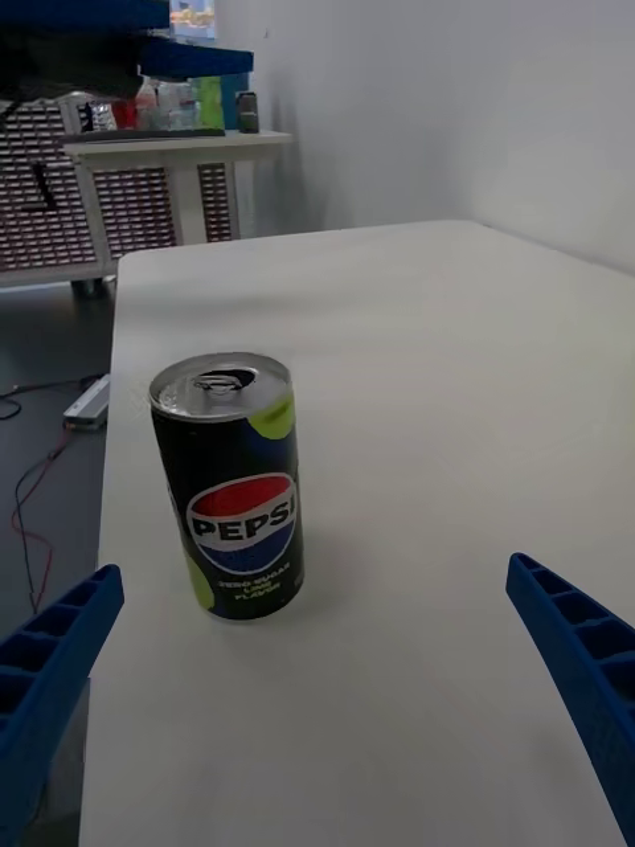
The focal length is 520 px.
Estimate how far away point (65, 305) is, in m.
3.156
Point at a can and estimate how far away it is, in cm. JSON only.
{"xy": [228, 447], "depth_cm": 17.2}
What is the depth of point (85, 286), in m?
3.295
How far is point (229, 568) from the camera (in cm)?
20.1
